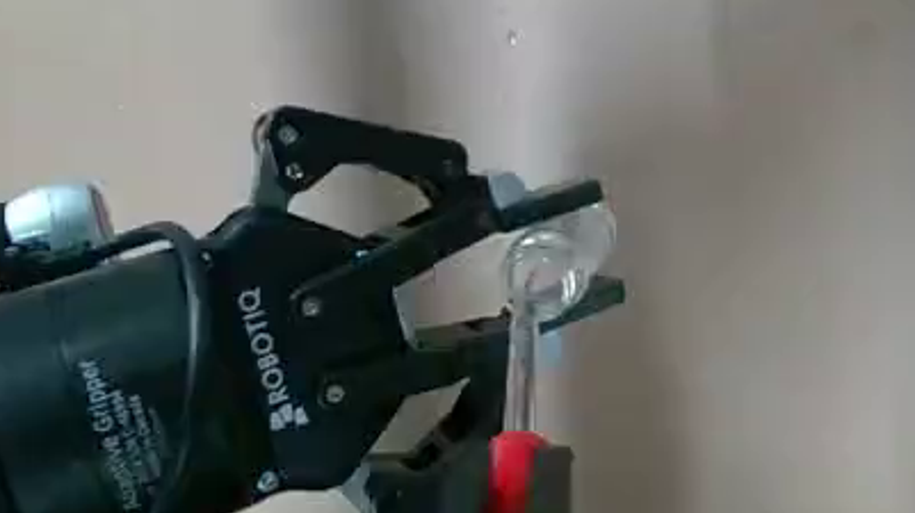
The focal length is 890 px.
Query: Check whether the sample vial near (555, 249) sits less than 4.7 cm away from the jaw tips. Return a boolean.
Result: false
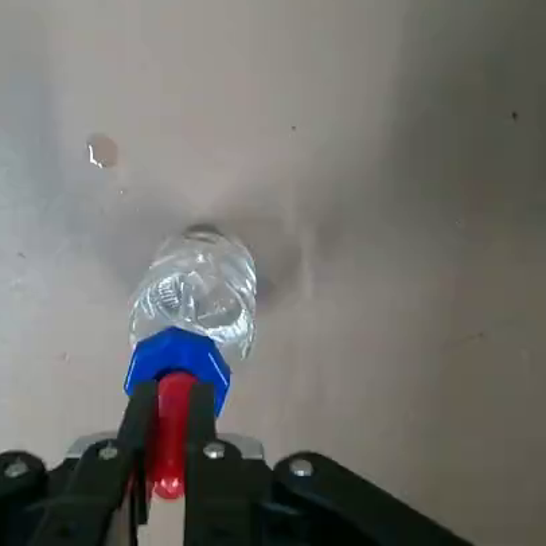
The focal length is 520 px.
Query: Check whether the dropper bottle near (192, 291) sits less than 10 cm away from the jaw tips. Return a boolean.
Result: true
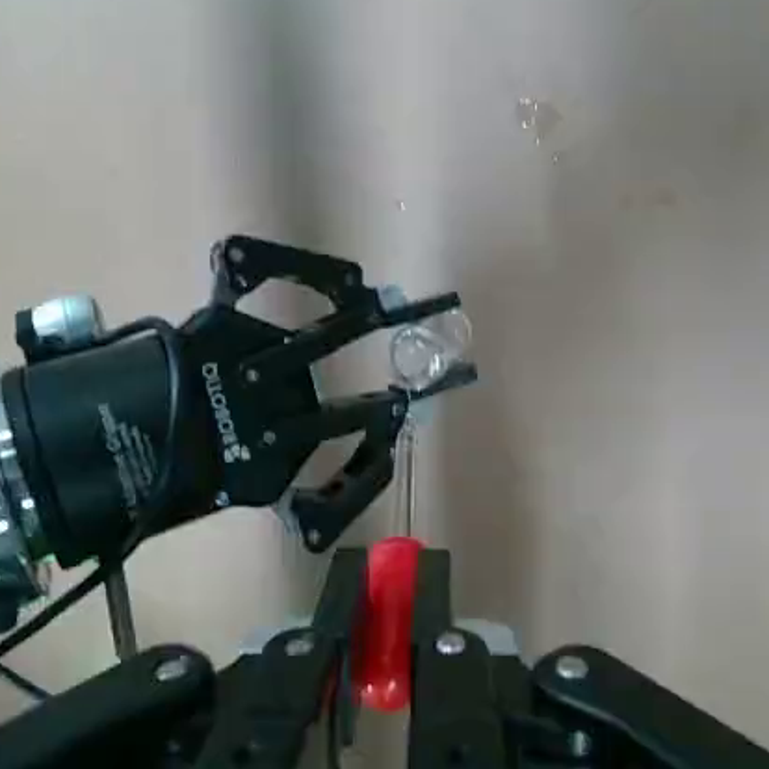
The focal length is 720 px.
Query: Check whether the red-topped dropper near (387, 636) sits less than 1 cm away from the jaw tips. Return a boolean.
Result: false
